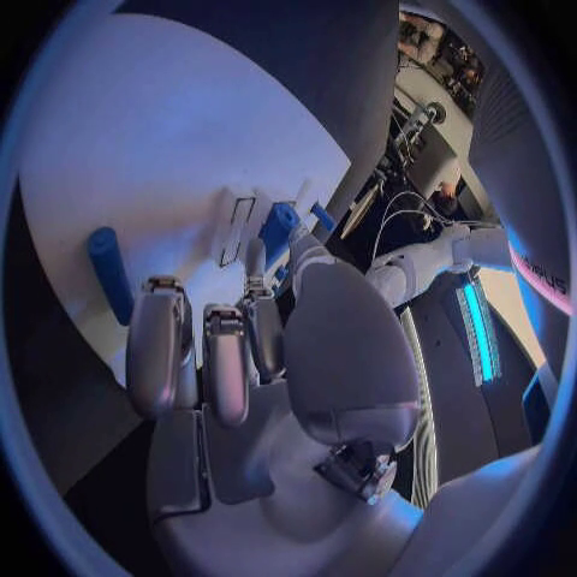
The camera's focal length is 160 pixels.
From the camera's point of view, which is nearer: the spot at pixel (296, 176) or the spot at pixel (152, 202)?
=> The spot at pixel (152, 202), it seems.
Which one is farther, camera-wise: the spot at pixel (279, 190) or the spot at pixel (302, 188)?
=> The spot at pixel (302, 188).
the depth at the spot at pixel (280, 178)? Roughly is fine.
=> I'd estimate 5in.
